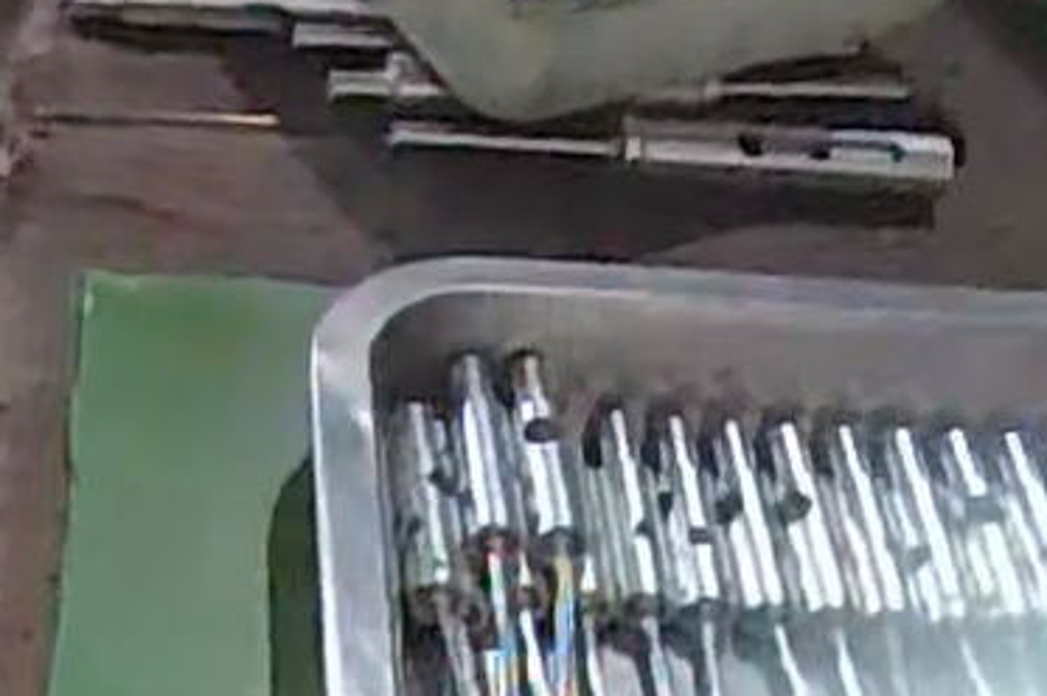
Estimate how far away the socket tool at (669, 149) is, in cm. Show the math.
Opposite edges: (385, 134), (957, 166)
True size across the view: about 14.8 cm
Apparent size = sqrt((957 - 385)^2 + (166 - 134)^2) = 573 px
Focal length: about 1910 px
Distance from the camera = focal length * true size / apparent size = 1910 * 14.8 / 573 = 49.3 cm
